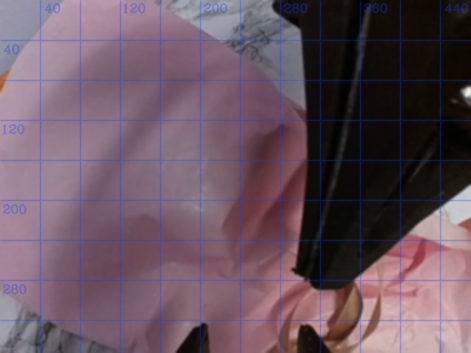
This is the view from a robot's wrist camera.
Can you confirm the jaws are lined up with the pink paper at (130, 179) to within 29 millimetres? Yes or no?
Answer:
no
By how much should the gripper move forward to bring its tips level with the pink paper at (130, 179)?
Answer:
approximately 51 millimetres
